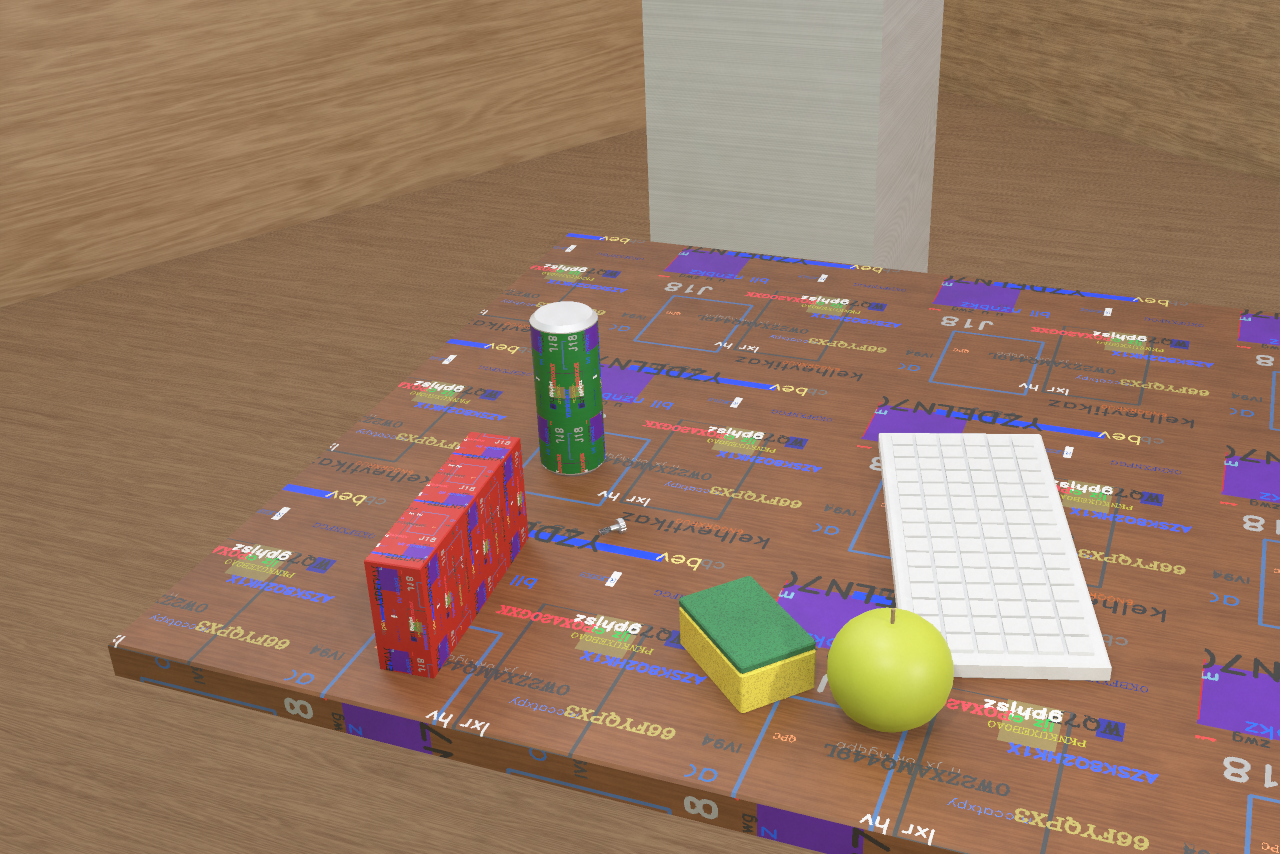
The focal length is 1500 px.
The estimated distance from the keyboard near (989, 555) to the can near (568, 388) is 0.34 m.
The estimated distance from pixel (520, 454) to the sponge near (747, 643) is 0.24 m.
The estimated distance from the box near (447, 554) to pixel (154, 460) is 2.34 m.
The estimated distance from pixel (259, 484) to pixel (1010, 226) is 2.18 m.
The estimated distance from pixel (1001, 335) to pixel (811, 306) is 0.19 m.
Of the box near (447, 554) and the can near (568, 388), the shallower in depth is the box.
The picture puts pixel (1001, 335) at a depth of 1.41 m.
